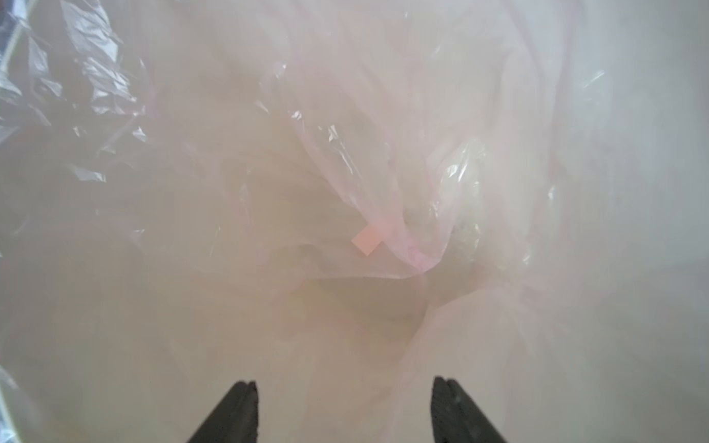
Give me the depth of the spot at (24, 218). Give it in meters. 0.13 meters
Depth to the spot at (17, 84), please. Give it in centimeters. 12 centimeters
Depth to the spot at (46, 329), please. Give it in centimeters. 14 centimeters
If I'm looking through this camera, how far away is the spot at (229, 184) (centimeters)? 21 centimeters
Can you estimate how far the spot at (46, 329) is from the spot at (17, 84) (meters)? 0.09 meters
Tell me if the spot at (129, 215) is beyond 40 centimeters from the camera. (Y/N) N
